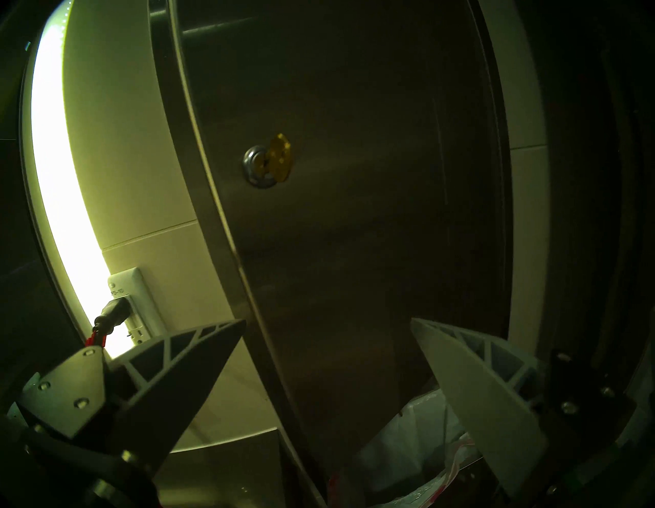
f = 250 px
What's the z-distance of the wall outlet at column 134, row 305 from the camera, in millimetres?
266 mm
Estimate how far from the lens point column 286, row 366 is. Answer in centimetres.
35.4 cm
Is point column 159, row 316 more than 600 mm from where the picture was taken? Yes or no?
no
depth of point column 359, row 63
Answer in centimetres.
26.5 cm
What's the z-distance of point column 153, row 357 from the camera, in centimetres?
7.2 cm
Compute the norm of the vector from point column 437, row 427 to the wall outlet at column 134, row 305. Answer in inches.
24.3 in
